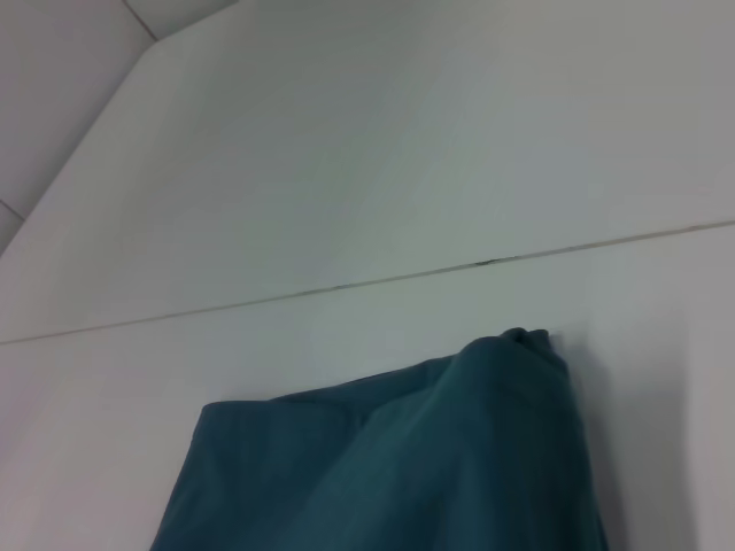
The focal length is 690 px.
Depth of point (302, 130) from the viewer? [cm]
It's about 66.9 centimetres away.
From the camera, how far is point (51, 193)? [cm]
About 95.8 centimetres from the camera.
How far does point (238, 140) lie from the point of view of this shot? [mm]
Point (238, 140) sits about 732 millimetres away.
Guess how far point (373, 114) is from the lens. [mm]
614 millimetres from the camera.
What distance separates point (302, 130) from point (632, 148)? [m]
My estimate is 0.341 metres.
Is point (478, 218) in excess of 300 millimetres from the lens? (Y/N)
Y
